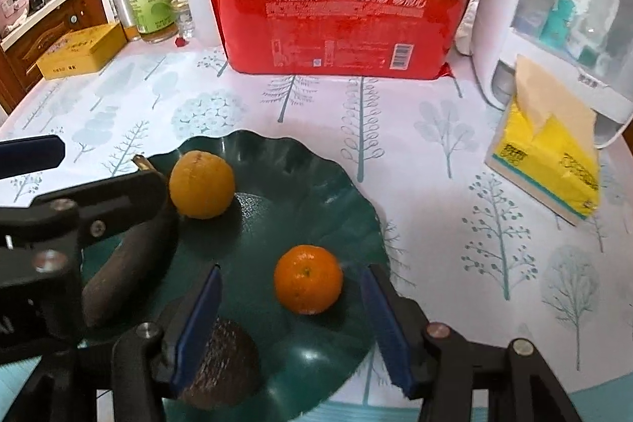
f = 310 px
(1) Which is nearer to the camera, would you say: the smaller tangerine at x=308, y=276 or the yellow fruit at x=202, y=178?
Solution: smaller tangerine
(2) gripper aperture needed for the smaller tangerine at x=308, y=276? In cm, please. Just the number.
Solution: 4.4
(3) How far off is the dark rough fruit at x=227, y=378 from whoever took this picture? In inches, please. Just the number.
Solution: 5.4
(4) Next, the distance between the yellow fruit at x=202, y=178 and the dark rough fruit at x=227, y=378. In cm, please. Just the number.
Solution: 13.7
